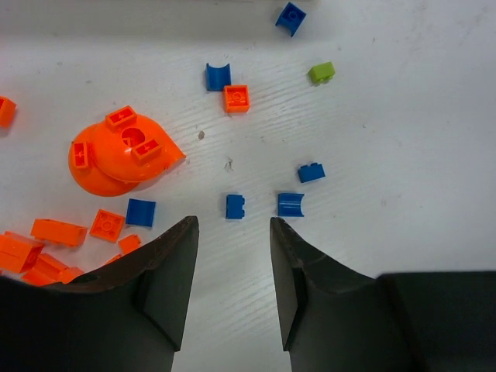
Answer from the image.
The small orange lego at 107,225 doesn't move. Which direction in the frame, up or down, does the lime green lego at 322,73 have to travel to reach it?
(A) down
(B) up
A
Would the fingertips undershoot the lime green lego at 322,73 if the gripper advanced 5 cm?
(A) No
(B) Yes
B
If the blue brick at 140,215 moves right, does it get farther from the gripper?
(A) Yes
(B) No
B
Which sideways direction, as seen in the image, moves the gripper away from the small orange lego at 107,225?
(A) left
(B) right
B
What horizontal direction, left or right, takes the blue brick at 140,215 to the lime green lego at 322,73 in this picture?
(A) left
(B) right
B
